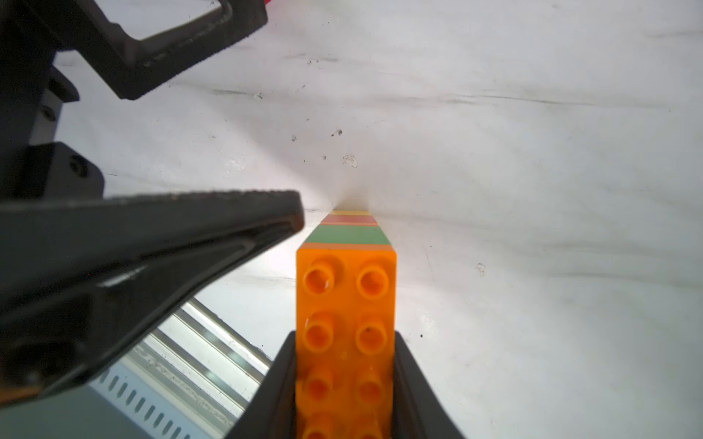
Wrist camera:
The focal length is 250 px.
Question: how far left right up down to get on the lego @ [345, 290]
Roughly is fine.
Answer: 0.00 m right and 0.03 m up

